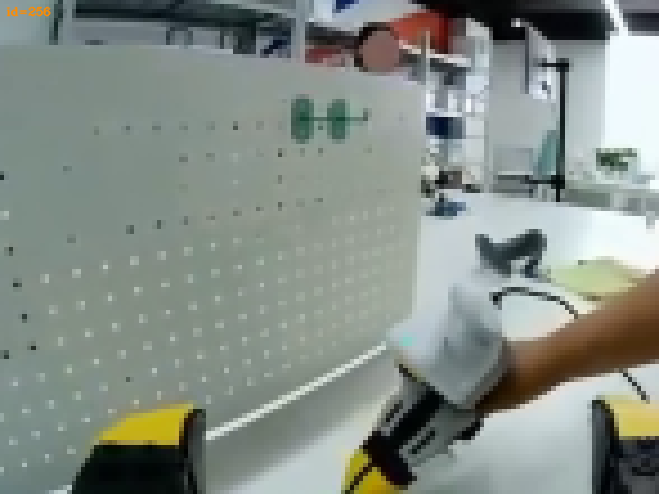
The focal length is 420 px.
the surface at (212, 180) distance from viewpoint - 354 millimetres
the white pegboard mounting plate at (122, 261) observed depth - 311 millimetres
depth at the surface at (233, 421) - 425 millimetres
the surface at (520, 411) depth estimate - 428 millimetres
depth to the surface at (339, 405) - 466 millimetres
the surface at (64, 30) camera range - 1479 millimetres
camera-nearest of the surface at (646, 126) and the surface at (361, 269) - the surface at (361, 269)
